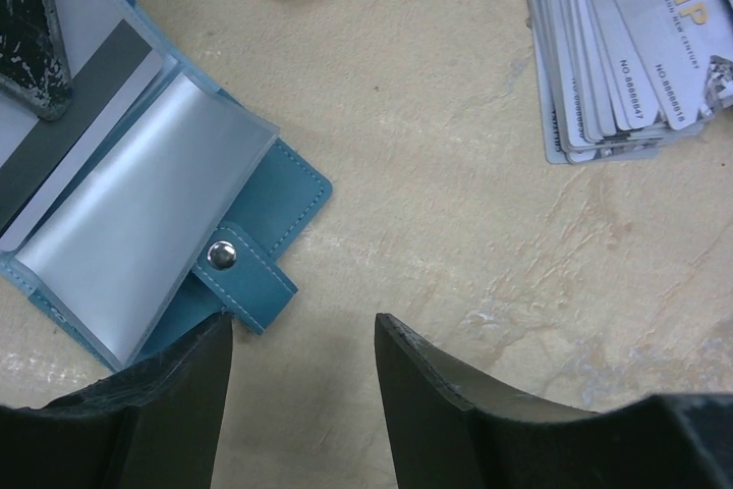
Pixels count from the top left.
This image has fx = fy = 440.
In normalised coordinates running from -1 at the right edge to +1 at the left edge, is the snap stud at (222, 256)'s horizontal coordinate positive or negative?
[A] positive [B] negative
[A]
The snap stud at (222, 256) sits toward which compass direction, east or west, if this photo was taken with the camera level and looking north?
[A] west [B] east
[A]
